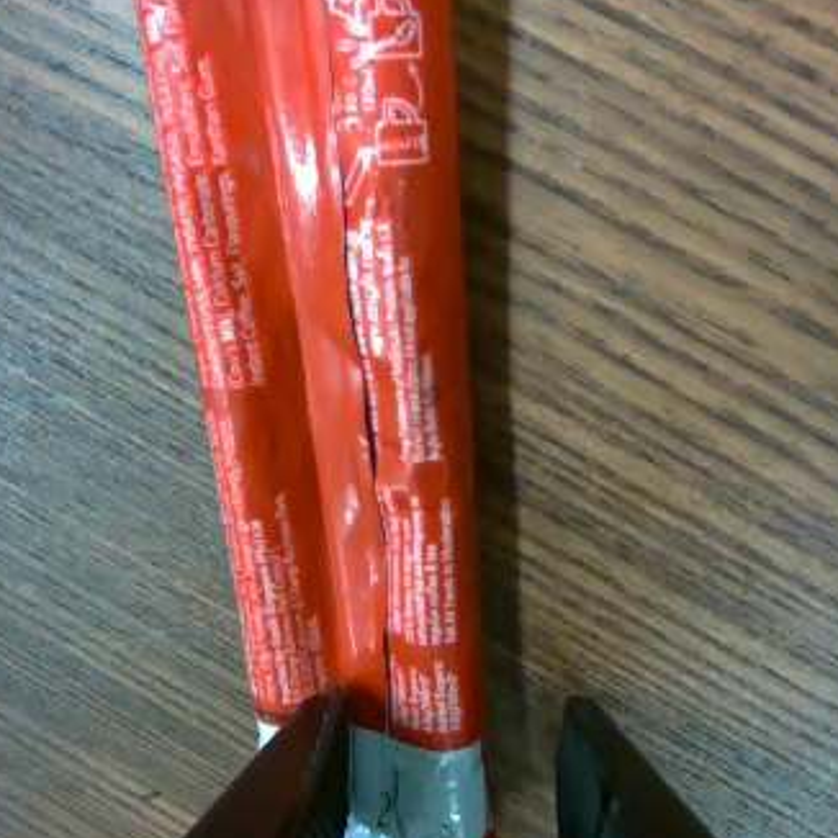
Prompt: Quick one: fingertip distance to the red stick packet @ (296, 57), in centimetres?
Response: 7.3 cm

